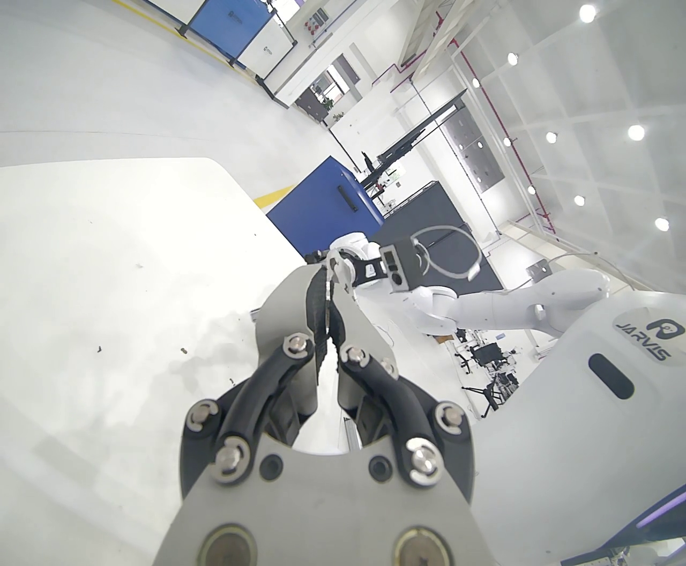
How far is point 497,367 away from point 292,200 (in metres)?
6.114

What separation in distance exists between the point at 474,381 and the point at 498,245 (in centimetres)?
350.9

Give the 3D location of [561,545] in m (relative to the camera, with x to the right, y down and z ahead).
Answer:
(0.296, 0.327, 0.275)

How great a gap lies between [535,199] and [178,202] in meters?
7.762

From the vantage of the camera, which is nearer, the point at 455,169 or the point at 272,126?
the point at 272,126

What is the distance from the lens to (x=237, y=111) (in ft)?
10.267

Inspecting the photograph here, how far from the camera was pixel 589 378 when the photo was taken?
30.4cm

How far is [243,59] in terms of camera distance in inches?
163.65

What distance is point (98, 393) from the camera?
0.236 meters

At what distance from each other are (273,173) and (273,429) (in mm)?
3253

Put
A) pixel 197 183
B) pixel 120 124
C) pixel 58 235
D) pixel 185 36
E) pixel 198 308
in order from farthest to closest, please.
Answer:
pixel 185 36 → pixel 120 124 → pixel 197 183 → pixel 198 308 → pixel 58 235

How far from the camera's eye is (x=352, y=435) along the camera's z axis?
145.2 centimetres

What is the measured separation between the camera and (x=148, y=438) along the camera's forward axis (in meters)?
0.248

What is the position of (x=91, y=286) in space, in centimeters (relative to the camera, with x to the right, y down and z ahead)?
(-27.4, -0.1, 28.3)

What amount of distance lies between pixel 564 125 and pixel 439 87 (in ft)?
9.642

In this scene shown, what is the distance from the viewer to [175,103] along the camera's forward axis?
200.7 centimetres

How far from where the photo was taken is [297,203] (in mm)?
1224

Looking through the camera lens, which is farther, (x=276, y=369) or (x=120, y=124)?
(x=120, y=124)

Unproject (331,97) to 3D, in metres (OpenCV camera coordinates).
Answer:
(0.087, -4.597, 6.062)

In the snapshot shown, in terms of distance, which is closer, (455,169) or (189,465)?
(189,465)

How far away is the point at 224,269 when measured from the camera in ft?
1.624

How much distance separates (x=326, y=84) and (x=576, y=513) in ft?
24.976

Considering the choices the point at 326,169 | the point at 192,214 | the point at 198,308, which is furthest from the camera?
the point at 326,169
